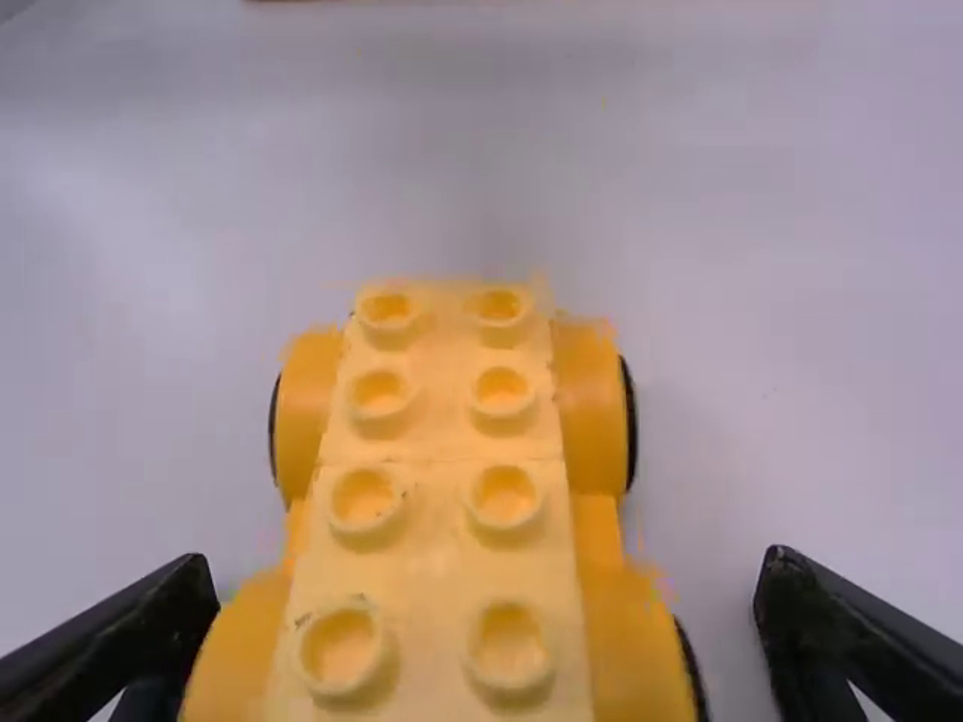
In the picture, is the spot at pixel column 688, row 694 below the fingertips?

yes

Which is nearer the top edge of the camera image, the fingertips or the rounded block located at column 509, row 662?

the fingertips

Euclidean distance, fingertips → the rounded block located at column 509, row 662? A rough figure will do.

approx. 4cm

